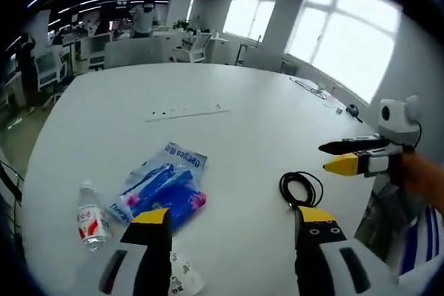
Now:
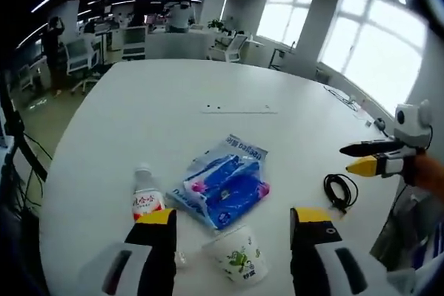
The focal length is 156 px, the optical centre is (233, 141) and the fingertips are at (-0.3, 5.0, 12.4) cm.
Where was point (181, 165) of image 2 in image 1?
[121, 179]
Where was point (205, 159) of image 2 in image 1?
[143, 171]
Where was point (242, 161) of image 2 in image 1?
[175, 170]
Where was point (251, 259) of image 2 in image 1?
[177, 275]
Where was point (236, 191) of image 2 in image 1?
[169, 202]
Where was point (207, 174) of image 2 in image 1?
[142, 187]
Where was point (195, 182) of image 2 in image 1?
[130, 195]
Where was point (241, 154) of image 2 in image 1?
[176, 163]
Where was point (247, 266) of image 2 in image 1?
[174, 282]
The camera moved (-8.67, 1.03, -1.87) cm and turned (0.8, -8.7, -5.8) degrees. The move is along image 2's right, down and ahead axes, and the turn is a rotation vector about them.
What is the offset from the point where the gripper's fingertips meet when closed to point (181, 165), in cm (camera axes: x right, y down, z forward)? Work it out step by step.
Match in image 1: (121, 179)
Lens distortion: too large to triangulate
Depth by eye: about 30.1 cm
Right of the camera: about -10.5 cm
Down from the camera: about 4.9 cm
Offset = (right, down, depth) - fingertips = (-10.5, 4.9, 30.1) - (-0.3, 5.0, 12.4) = (-10.2, -0.1, 17.7) cm
Is that point where the fingertips would close? no
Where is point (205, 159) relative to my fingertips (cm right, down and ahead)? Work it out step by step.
Match in image 1: (143, 171)
Lens distortion: too large to triangulate
Depth by eye: about 31.4 cm
Right of the camera = (x - centre x) * depth / focal length = (205 - 233) * 31.4 / 156 = -5.6 cm
Down from the camera = (y - centre y) * depth / focal length = (159 - 141) * 31.4 / 156 = 3.6 cm
Offset = (right, down, depth) - fingertips = (-5.6, 3.6, 31.4) - (-0.3, 5.0, 12.4) = (-5.3, -1.4, 19.0) cm
Is that point where the fingertips would close? no
